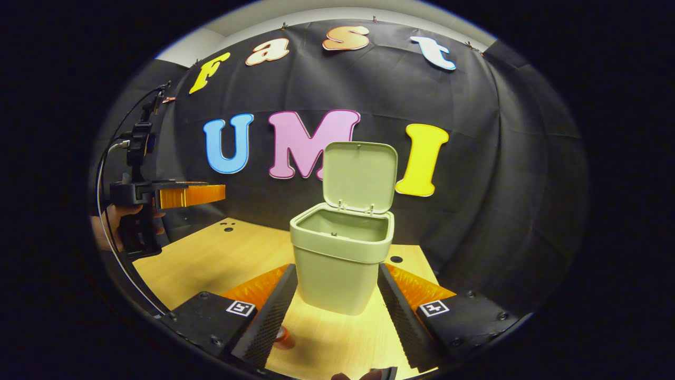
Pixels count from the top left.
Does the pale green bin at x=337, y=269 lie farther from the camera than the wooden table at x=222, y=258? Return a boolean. False
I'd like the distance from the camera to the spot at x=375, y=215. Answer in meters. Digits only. 0.44
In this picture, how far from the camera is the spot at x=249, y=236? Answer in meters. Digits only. 0.73
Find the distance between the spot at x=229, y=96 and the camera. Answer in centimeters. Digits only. 53
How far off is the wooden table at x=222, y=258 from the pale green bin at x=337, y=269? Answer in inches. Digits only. 21
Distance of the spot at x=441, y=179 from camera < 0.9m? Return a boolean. True
